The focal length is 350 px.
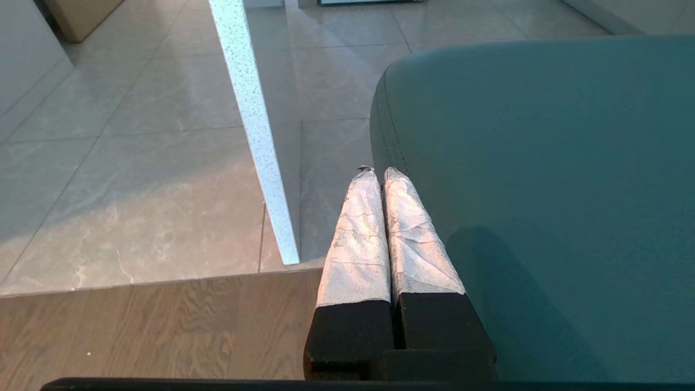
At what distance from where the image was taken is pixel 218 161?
1.134 meters

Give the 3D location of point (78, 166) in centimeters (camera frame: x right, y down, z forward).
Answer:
(-88.1, -10.2, 112.2)

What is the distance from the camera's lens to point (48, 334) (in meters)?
0.751

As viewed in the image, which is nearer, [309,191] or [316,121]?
[309,191]

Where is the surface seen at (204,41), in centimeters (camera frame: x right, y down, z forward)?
(-72.9, -78.5, 174.2)

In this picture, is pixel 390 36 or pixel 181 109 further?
pixel 390 36

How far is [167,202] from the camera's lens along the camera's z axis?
1011 mm

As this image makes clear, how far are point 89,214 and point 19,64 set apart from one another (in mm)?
782

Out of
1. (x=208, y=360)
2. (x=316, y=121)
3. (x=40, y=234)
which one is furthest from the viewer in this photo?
(x=316, y=121)

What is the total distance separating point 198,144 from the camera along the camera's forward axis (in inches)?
47.10

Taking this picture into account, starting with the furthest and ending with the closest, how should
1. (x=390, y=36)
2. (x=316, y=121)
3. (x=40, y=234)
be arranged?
(x=390, y=36) → (x=316, y=121) → (x=40, y=234)

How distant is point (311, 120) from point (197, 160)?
0.418 metres

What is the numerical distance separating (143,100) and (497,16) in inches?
71.97

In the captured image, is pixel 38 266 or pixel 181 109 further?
pixel 181 109

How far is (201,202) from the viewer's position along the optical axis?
101.0 centimetres

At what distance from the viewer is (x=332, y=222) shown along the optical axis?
957 mm

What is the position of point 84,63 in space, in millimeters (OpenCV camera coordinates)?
(-1239, -631, 1616)

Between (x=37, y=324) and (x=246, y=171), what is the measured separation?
0.619m

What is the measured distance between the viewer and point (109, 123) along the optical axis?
129.2 centimetres

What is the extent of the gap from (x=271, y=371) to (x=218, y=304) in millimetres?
201

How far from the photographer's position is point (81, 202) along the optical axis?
1012 millimetres

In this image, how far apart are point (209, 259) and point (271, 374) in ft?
1.095

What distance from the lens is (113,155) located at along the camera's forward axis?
1.160m
